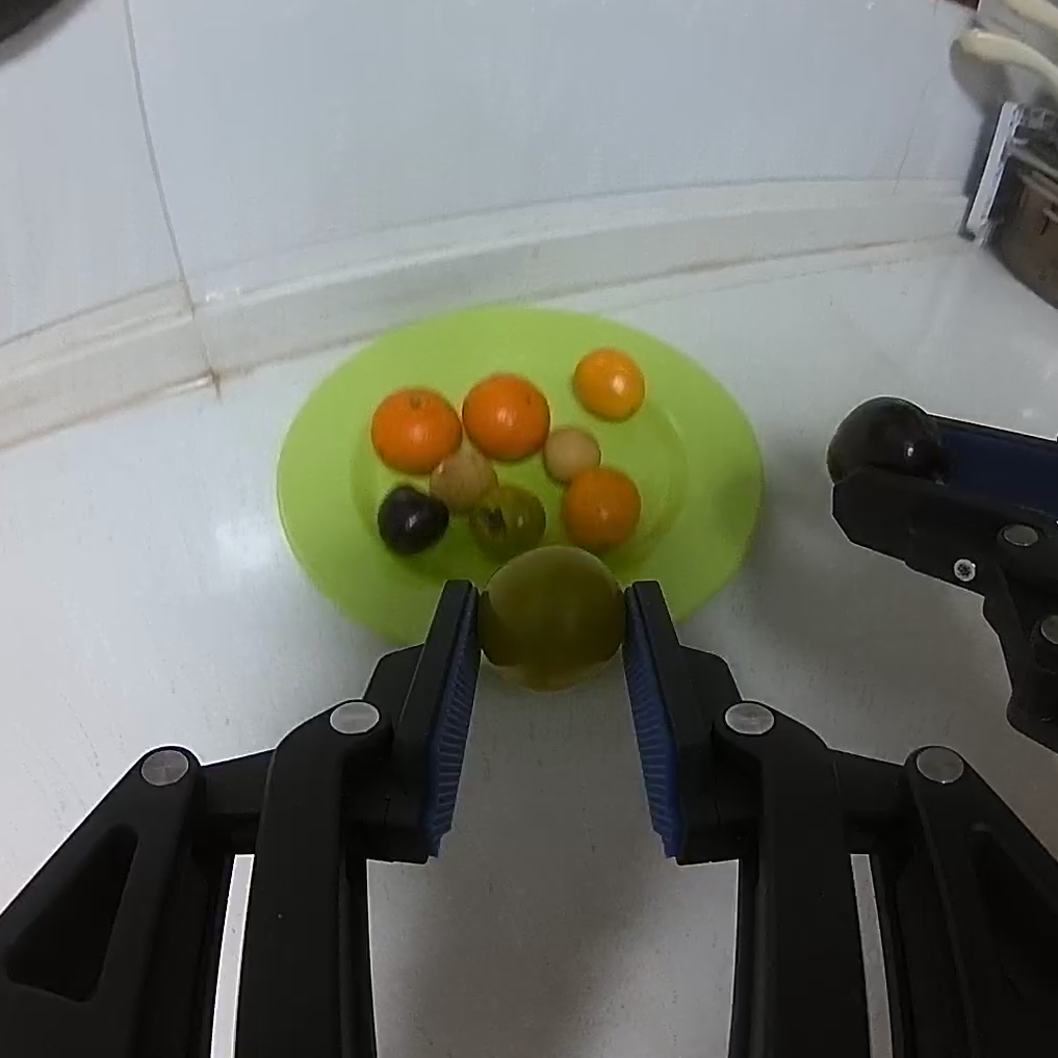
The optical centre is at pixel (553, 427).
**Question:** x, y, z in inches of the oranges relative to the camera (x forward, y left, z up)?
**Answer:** (10.6, 0.7, 0.4)

